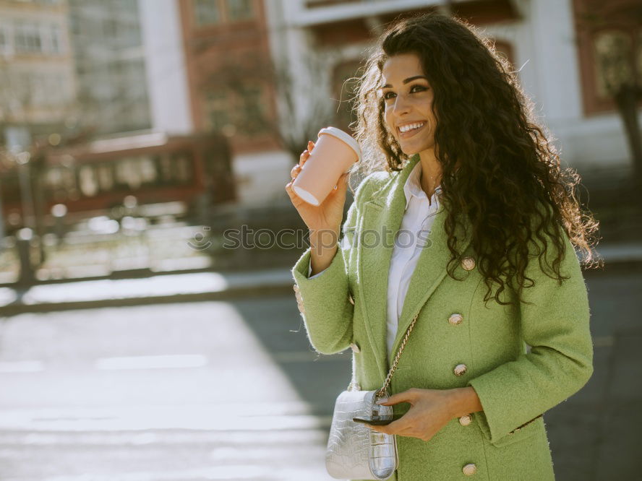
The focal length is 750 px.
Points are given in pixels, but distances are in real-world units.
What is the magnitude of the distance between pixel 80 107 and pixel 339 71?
13.7 meters

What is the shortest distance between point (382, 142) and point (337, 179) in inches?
15.9

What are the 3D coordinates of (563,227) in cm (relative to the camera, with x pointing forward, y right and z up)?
(183, 59, 3)

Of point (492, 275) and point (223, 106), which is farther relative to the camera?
point (223, 106)

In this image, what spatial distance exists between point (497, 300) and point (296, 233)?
1323cm

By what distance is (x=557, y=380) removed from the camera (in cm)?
180

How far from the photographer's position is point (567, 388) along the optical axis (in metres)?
1.81

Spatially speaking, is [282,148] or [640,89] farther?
[282,148]

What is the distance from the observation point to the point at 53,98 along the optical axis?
35649 mm

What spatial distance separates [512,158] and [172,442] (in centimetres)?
417

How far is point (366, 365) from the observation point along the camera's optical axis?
79.5 inches

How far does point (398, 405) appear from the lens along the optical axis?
1943 mm

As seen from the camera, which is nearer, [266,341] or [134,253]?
[266,341]

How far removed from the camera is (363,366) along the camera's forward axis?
204cm

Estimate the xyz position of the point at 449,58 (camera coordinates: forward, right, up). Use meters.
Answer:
(1.87, 0.32, 0.45)

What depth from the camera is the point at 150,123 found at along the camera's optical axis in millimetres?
59981

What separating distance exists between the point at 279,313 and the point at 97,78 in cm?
6036

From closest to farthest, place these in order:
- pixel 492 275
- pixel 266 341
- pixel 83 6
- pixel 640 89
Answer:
pixel 492 275, pixel 266 341, pixel 640 89, pixel 83 6

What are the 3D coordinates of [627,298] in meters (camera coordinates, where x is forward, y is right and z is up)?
(8.92, 3.63, -0.69)

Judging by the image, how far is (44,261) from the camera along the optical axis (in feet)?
52.1

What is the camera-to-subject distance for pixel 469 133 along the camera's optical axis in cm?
185

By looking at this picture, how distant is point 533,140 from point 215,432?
13.7ft

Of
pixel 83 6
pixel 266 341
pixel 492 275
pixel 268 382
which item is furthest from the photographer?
pixel 83 6
